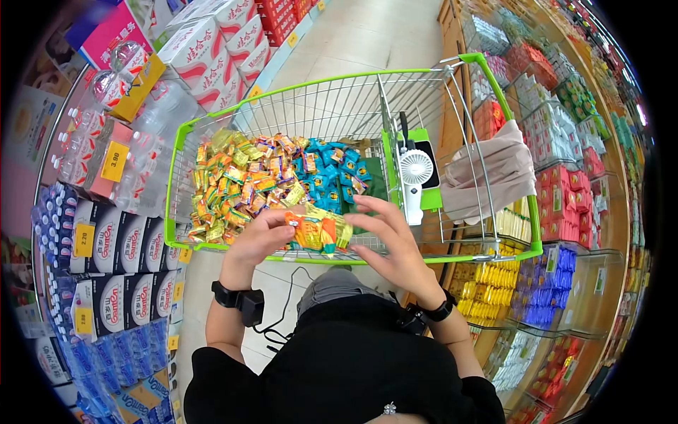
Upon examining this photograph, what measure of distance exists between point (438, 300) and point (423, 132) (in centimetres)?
53.8

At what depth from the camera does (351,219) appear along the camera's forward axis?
0.240 m

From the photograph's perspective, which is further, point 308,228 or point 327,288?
point 327,288

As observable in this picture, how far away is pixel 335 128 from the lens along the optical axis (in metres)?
1.466

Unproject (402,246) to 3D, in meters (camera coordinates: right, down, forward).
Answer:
(0.086, 0.052, 0.237)

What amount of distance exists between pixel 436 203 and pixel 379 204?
1.399 feet

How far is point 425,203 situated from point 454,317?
0.367 metres

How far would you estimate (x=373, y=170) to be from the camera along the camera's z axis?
907mm

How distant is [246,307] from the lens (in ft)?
0.922

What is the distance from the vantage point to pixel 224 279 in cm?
29.4

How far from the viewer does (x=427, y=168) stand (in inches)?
19.10

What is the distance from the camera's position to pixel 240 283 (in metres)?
0.299

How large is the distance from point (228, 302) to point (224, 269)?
5.7cm

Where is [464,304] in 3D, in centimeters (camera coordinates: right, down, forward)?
(47.5, 35.7, 58.7)

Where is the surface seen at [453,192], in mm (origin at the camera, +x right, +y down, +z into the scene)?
(422, -32, 643)

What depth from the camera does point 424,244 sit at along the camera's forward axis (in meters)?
1.143

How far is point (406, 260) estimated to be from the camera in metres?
0.243

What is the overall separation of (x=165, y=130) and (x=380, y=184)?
104.5 centimetres

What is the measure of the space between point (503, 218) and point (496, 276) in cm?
20.4
